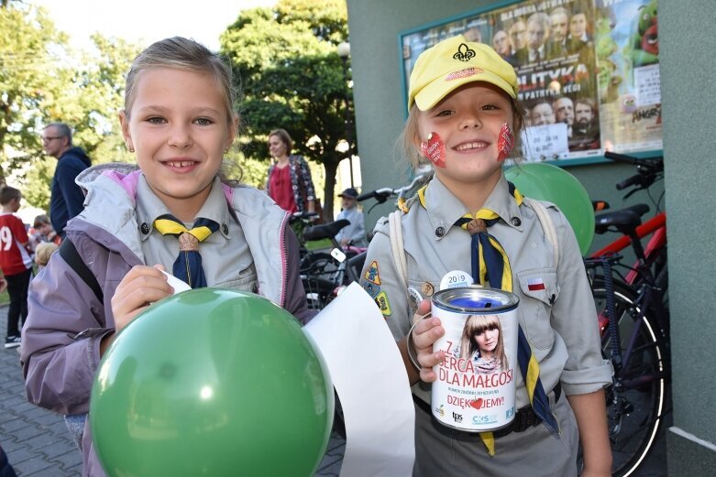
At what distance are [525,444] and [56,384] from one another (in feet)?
3.92

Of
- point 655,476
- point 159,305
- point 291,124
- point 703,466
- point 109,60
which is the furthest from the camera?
point 109,60

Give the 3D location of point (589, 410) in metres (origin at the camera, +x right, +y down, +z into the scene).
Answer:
(0.67, 0.50, 1.65)

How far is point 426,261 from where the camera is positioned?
64.1 inches

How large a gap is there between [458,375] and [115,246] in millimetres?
861

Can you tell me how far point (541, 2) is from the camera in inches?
194

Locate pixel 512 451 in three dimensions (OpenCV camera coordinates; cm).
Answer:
(42, 58, 156)

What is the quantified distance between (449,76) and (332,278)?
4086 mm

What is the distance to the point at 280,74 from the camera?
64.7ft

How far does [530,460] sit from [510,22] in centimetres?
456

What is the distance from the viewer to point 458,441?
157 centimetres

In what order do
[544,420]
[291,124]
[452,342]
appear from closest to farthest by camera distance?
[452,342], [544,420], [291,124]

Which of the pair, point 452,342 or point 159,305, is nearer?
point 159,305

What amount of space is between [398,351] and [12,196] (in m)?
8.13

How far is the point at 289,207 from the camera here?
7.66m

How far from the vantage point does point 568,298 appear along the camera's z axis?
1655mm

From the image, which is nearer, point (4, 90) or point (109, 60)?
point (4, 90)

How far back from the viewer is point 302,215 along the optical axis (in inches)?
238

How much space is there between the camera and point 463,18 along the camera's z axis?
222 inches

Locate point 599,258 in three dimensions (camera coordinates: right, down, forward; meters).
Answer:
(1.35, 0.11, 3.19)

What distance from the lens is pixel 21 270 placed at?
24.8 feet

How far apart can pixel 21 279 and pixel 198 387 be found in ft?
26.2

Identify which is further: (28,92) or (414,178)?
(28,92)
